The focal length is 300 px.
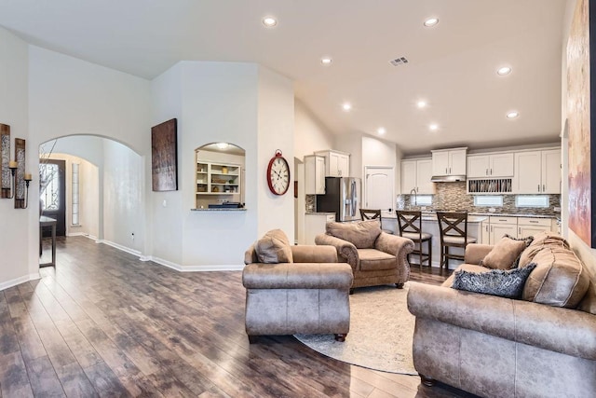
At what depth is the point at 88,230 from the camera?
944 centimetres

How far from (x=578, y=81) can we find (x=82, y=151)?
30.7 ft

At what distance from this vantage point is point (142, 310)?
3.24 meters

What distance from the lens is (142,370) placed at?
215 centimetres

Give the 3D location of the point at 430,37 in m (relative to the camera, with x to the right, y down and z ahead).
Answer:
(1.82, -2.21, 4.12)

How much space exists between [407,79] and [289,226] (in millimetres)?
3379

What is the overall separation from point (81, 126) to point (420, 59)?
18.3 feet

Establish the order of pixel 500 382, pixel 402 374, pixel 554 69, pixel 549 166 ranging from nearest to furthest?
pixel 500 382
pixel 402 374
pixel 554 69
pixel 549 166

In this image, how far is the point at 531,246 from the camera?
2688 mm

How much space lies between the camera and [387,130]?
287 inches

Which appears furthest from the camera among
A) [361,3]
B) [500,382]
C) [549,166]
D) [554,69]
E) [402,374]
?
[549,166]

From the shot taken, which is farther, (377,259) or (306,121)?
(306,121)

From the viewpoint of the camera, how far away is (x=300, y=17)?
365 cm

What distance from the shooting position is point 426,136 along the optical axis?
725 cm

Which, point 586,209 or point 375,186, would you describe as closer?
point 586,209

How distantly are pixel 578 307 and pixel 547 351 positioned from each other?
32 cm

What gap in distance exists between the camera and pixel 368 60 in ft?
15.9

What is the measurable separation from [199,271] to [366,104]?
15.2 ft

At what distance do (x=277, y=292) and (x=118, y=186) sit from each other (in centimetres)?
633

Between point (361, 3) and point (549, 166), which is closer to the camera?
point (361, 3)

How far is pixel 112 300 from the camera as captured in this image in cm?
355

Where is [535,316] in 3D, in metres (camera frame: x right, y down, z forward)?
(1.27, 0.63, 1.61)

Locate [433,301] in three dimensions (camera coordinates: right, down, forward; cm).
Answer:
(85, 65, 189)
